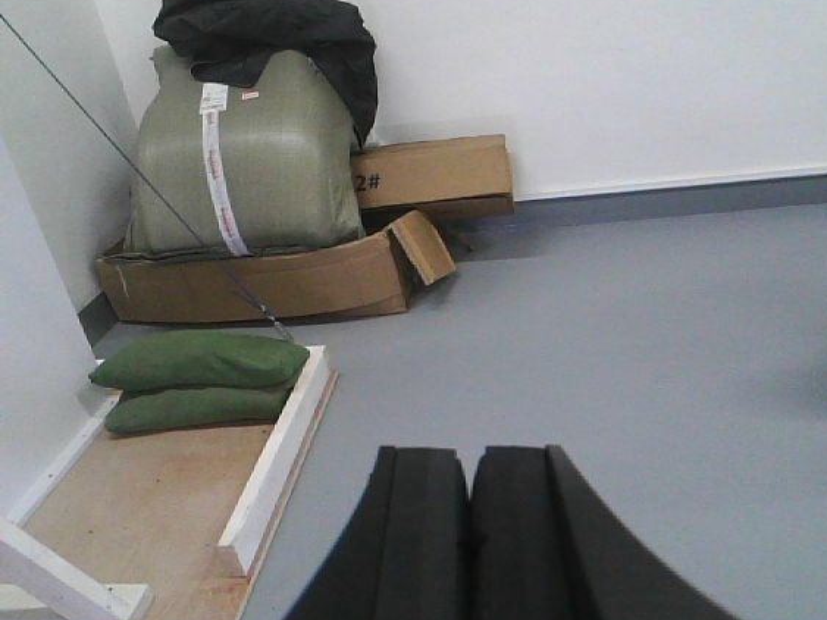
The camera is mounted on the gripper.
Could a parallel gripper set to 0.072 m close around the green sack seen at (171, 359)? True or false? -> False.
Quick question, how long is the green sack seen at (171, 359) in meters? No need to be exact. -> 0.5 m.
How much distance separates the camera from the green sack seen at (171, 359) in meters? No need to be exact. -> 1.7 m.
